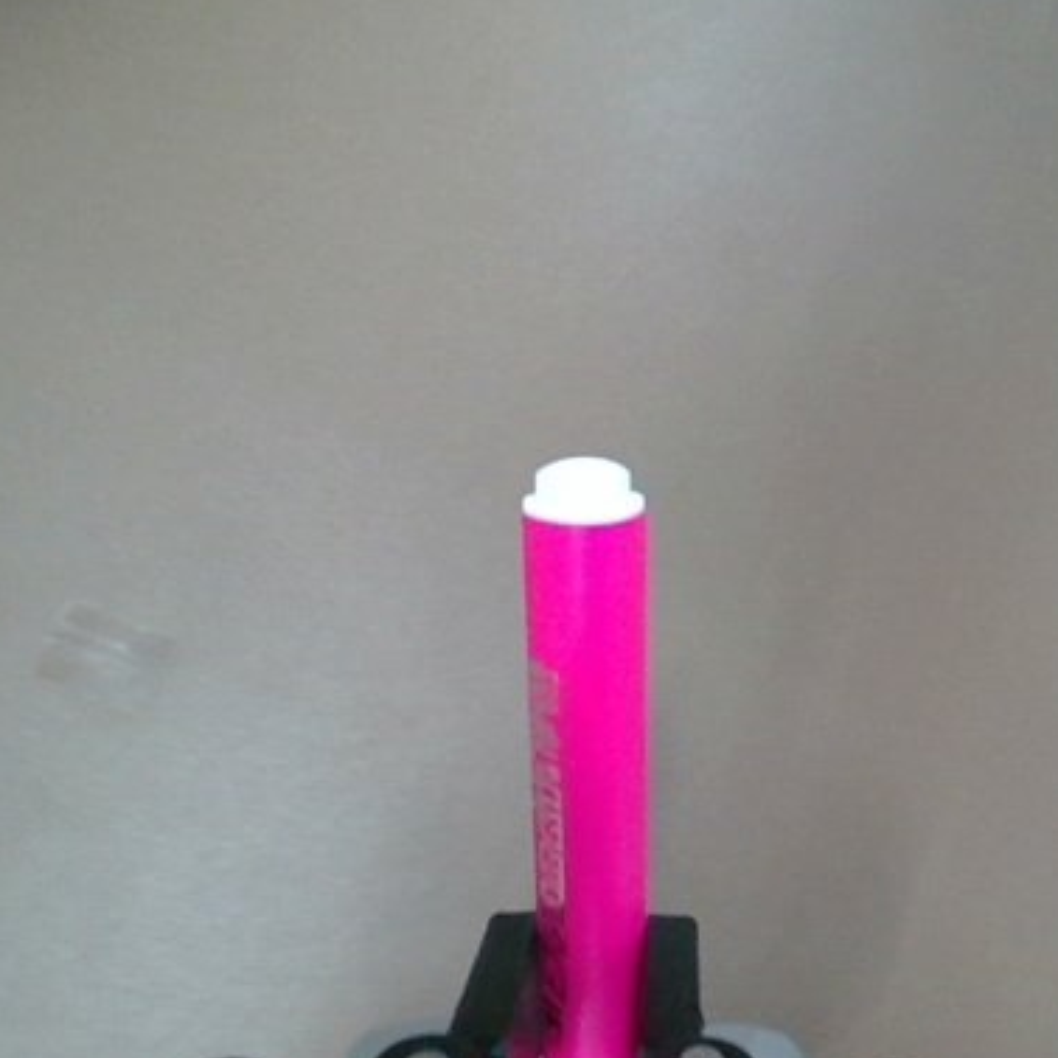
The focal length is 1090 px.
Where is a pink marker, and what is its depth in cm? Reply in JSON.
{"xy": [582, 514], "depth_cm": 12.9}
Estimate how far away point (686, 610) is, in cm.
33.9
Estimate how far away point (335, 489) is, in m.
0.326
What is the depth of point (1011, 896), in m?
0.331
